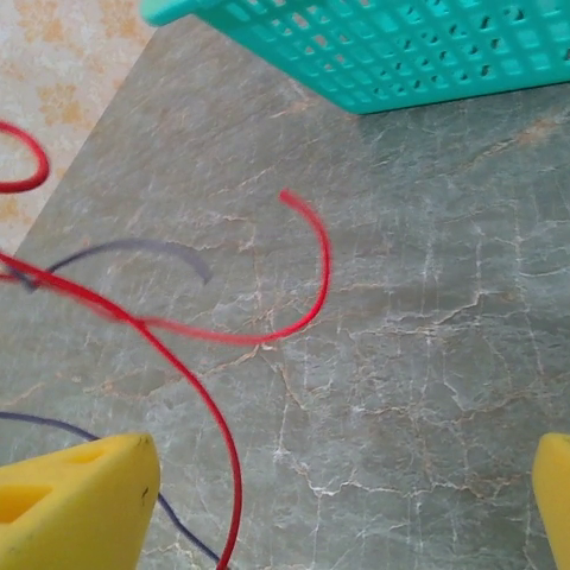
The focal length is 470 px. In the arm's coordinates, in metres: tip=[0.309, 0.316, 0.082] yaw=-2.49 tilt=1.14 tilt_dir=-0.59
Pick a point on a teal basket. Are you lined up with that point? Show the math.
Teal basket: pixel (494, 48)
Spot straight below the gripper: (469, 496)
Offset right in the picture ≈ 0.046 m
Offset up in the picture ≈ 0.142 m
Picture right, in the arm's axes = (cos(yaw), sin(yaw)) = (cos(-2.49), sin(-2.49)) = (-0.795, -0.606)
Picture up, in the arm's axes = (-sin(yaw), cos(yaw)) = (0.606, -0.795)
Move = offset right × picture right + offset up × picture up = 0.046 × (-0.795, -0.606) + 0.142 × (0.606, -0.795) = (0.049, -0.141) m
Goal = tip + move = (0.309, 0.316) + (0.049, -0.141) = (0.358, 0.175) m
Length of the move = √(0.049² + (-0.141)²) = 0.149 m
Lined up (within 0.02 m)? 0.149 ≥ 0.02, so no
